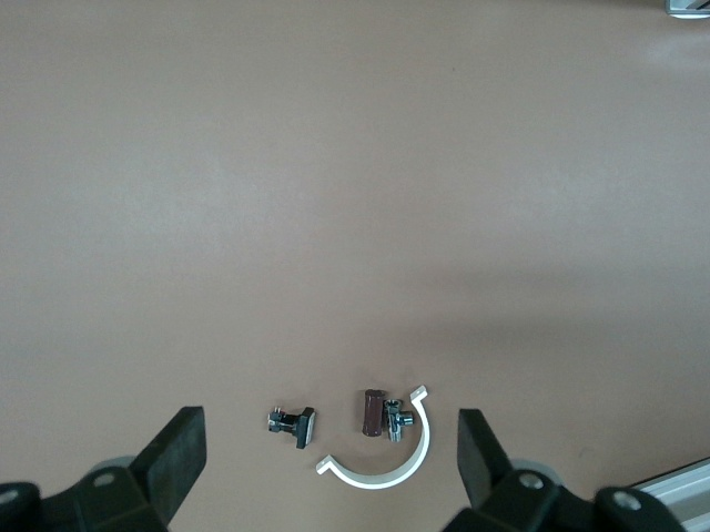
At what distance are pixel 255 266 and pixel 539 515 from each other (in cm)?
56.0

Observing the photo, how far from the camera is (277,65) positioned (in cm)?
59.2

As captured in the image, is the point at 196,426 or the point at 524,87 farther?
the point at 524,87

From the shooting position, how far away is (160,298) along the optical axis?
2.026 ft

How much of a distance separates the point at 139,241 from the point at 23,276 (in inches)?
6.85

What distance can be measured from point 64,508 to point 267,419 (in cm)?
56.6

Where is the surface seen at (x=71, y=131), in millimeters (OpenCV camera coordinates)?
(-398, -194, 592)

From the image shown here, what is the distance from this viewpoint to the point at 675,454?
66.3 centimetres

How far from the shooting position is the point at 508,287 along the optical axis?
2.065ft

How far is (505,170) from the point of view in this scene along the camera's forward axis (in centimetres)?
61.3

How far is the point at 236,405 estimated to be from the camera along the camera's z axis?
636 mm

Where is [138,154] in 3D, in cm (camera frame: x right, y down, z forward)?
(-30.8, -16.3, 59.7)

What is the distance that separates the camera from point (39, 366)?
622 millimetres

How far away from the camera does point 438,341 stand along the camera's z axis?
63.5 centimetres

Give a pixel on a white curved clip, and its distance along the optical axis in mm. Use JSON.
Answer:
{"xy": [382, 482], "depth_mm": 636}

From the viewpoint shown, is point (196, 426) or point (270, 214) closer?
point (196, 426)

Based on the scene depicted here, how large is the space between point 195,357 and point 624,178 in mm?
676

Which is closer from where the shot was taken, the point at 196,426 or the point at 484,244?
the point at 196,426
